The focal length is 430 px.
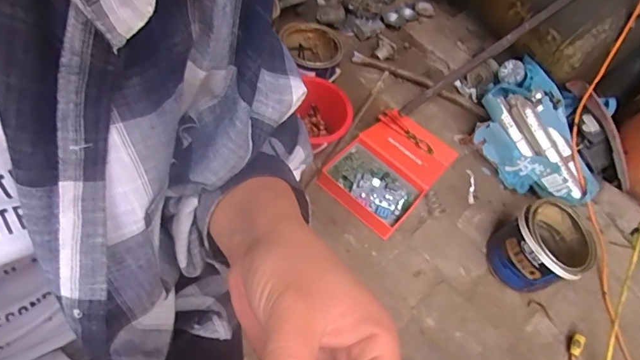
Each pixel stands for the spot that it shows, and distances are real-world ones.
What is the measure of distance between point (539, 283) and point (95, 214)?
884 mm

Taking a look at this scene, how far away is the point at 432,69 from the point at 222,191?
115.7 cm

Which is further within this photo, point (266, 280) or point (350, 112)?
point (350, 112)

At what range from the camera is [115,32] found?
0.170 m

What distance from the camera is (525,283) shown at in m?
0.884

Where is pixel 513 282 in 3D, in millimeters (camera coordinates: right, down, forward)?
(414, 219, 906)

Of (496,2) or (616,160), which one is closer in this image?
(616,160)

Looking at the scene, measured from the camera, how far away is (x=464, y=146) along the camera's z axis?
3.743 feet

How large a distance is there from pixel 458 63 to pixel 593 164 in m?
0.470

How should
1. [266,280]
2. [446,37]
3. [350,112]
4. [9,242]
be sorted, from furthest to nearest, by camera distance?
[446,37] → [350,112] → [9,242] → [266,280]

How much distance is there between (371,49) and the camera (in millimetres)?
1275

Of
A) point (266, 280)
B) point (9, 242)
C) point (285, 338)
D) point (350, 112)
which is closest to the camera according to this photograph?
point (285, 338)

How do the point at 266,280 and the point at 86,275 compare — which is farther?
the point at 86,275

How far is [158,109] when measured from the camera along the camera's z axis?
22.7 cm

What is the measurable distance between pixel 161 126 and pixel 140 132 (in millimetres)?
12

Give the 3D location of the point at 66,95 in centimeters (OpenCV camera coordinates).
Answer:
(-11.6, -3.9, 19.7)

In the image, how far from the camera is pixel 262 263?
0.660 feet

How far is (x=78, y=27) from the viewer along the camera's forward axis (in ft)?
0.578

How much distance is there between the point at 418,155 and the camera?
1076mm

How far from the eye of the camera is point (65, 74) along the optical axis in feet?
0.629

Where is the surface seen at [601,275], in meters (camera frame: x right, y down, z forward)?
(0.641, 0.218, 0.963)

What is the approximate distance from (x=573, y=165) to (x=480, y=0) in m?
0.566

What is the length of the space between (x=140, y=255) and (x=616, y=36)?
1.178m
